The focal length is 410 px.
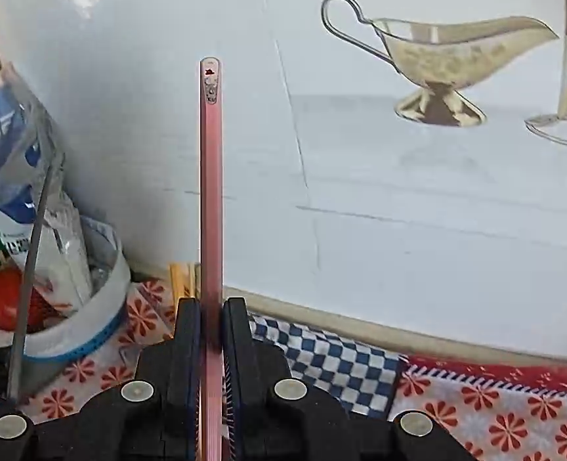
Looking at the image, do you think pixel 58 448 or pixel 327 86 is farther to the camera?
pixel 327 86

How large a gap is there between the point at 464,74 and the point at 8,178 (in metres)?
0.34

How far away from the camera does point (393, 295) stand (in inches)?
13.35

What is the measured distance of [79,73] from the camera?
0.32m

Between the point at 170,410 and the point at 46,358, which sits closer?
the point at 170,410

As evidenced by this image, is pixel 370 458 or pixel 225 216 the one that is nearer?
pixel 370 458

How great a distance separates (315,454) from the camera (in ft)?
0.21

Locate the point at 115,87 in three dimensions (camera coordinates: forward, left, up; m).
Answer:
(0.312, 0.142, 0.124)

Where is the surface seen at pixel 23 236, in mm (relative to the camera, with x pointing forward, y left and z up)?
(317, 236, -7)

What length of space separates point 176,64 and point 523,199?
0.26m

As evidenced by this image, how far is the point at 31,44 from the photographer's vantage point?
0.31 metres

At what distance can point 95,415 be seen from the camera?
66 mm

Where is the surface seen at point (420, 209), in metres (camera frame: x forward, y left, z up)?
(0.271, -0.096, 0.014)

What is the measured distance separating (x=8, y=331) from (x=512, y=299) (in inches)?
18.94

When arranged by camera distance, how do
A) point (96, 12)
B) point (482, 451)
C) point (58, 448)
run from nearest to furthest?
point (58, 448)
point (96, 12)
point (482, 451)

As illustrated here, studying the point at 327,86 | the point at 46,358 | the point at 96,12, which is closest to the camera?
the point at 327,86

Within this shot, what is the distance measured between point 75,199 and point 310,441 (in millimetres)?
490

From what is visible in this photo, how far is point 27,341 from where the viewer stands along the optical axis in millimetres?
345

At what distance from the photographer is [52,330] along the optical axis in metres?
0.35

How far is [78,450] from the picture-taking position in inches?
2.23

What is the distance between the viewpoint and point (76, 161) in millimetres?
411

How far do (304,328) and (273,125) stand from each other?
0.20 metres

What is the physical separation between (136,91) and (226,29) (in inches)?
4.38
